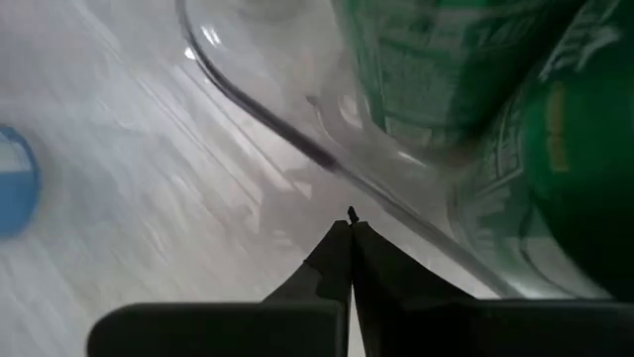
pixel 233,59 observed depth ... 16.5 cm
depth at pixel 422,275 ... 6.9 cm
distance camera to pixel 414,277 ... 6.8 cm
line length pixel 132,188 to pixel 463,248 ... 17.3 cm
pixel 294,219 range from camera ... 16.6 cm
pixel 463,248 camera depth ... 15.8 cm
straight-line distance pixel 233,59 to pixel 274,62 ... 2.2 cm
distance from camera to pixel 132,188 ... 17.1 cm
